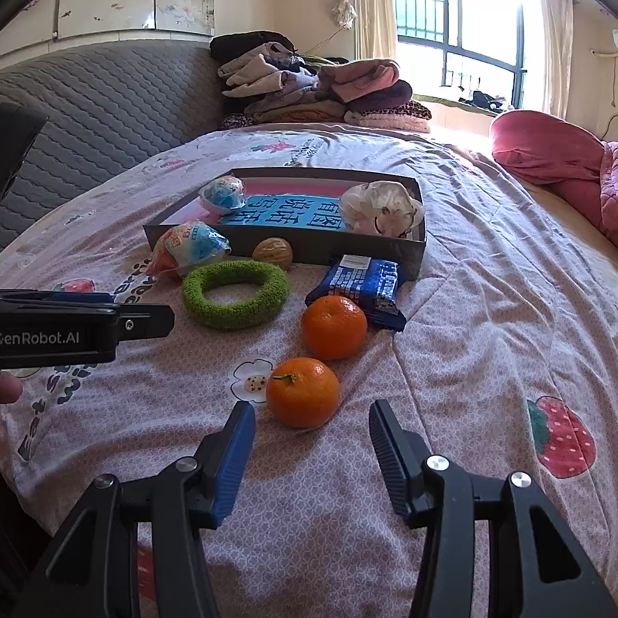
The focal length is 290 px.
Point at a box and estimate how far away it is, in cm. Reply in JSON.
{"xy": [315, 243], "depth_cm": 24.3}
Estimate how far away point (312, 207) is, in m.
0.346
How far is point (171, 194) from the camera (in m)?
0.426
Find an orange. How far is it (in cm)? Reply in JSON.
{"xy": [302, 389], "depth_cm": 14.0}
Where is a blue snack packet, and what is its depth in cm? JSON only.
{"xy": [368, 282], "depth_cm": 19.7}
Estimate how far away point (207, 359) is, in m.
0.180
